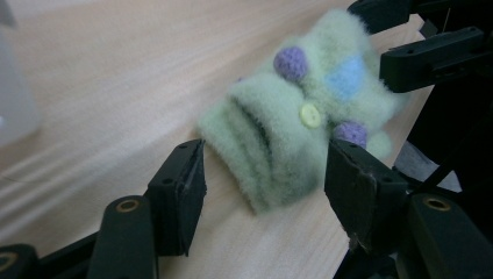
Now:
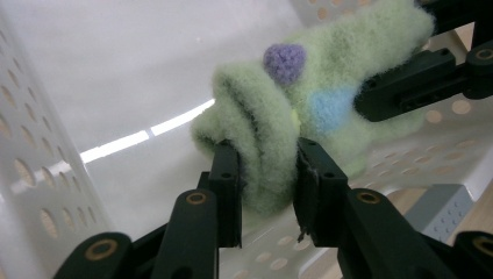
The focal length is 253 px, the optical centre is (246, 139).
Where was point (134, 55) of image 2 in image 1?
out of view
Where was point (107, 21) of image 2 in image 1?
out of view
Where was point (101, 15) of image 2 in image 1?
out of view
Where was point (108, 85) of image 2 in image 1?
out of view
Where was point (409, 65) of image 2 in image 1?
moved
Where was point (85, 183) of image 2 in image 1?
out of view
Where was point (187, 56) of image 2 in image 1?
out of view
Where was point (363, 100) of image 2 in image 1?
moved
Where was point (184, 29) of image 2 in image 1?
out of view
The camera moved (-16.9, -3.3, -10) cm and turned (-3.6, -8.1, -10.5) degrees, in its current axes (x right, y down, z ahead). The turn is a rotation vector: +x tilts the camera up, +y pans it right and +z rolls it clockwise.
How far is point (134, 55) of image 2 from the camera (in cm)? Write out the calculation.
Same point in image 1: out of view, so can't triangulate
Depth by eye ≈ 15.6 cm
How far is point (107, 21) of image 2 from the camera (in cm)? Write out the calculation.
Same point in image 1: out of view, so can't triangulate
Depth by eye ≈ 15.5 cm
